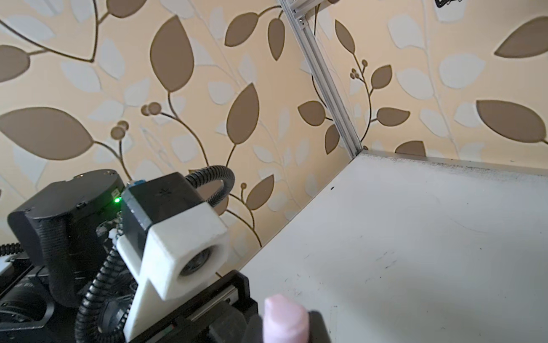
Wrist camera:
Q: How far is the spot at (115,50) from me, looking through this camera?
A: 60.4 cm
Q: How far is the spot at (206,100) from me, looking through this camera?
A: 69.9 cm
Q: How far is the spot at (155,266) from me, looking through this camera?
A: 12.2 cm
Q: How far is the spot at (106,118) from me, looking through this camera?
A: 61.2 cm
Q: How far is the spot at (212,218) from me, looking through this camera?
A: 13.2 cm
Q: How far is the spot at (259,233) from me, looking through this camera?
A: 81.1 cm
